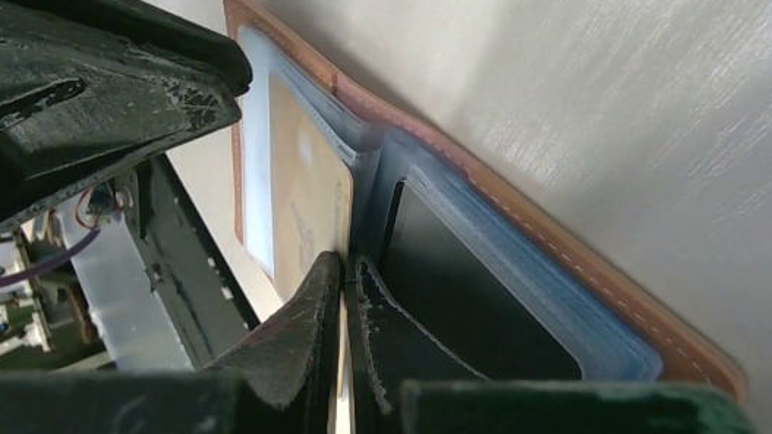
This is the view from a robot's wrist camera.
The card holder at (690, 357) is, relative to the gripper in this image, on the right.
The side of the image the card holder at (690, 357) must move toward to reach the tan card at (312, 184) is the left.
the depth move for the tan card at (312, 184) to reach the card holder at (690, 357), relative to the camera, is closer
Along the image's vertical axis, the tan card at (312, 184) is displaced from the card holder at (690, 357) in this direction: up.
